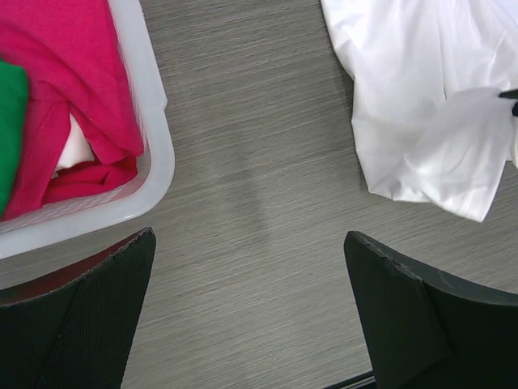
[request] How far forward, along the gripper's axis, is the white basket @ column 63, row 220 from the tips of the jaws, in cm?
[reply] 2.8 cm
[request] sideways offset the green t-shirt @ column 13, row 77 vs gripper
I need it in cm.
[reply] Left by 14.3 cm
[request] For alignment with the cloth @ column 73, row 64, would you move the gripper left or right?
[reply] Left
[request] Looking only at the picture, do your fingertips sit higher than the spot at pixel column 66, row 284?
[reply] Yes
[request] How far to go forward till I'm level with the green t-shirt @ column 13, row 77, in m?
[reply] 0.094 m
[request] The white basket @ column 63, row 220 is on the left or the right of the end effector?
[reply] Left
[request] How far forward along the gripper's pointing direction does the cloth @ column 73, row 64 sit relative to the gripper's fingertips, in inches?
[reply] 4.6 in
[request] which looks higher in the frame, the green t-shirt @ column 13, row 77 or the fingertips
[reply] The green t-shirt @ column 13, row 77
